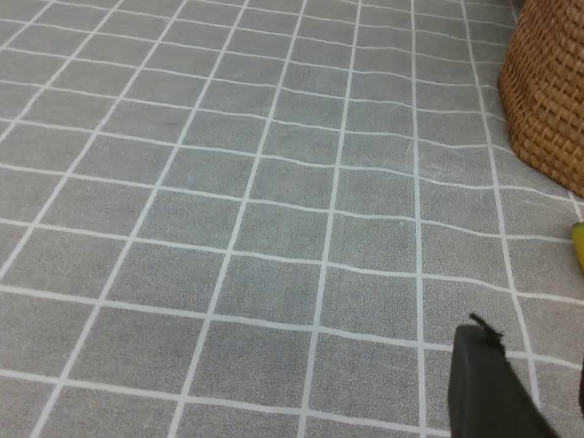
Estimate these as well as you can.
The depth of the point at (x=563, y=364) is 24 cm.
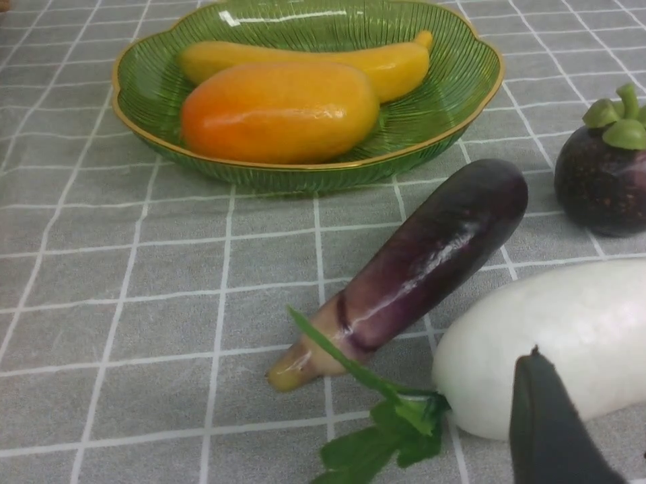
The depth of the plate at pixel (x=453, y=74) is 42 cm.
